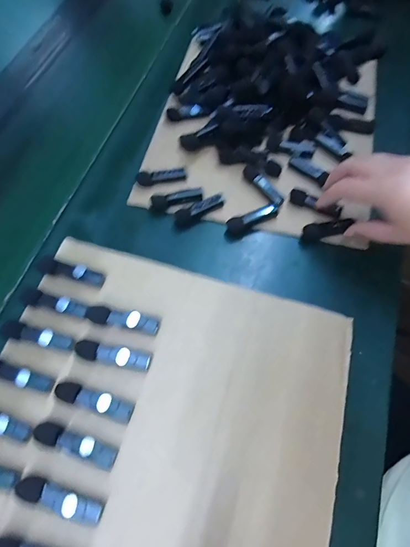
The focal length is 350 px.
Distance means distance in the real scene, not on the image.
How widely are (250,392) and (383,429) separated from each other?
135 mm

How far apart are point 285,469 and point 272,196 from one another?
0.293 metres

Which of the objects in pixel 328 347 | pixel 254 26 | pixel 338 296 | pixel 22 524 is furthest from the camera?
pixel 254 26

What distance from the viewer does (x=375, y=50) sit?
55.1 cm

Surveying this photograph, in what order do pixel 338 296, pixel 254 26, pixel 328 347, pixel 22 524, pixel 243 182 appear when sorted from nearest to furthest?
pixel 22 524 → pixel 328 347 → pixel 338 296 → pixel 243 182 → pixel 254 26

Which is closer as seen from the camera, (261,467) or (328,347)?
(261,467)

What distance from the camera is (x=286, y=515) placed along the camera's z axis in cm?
26.9

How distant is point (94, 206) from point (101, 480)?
0.294 m

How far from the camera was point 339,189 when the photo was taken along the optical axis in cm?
36.1

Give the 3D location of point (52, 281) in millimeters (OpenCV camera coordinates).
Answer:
(-144, 8, 335)

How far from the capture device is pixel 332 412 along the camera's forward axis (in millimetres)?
300

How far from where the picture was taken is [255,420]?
304 millimetres

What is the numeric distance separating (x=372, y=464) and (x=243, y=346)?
154mm

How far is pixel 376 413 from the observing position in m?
0.337

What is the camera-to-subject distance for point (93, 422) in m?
0.282

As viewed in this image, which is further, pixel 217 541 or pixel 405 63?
pixel 405 63

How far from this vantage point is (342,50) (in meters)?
0.558

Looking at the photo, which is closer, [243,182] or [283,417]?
[283,417]

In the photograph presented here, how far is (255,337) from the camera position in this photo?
0.327 meters

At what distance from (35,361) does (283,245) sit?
0.286 metres

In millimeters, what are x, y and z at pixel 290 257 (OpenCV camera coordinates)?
(99, -19, 411)

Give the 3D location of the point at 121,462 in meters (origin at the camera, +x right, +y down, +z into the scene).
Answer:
(-0.065, 0.146, 0.273)

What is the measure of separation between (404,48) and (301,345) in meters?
0.526
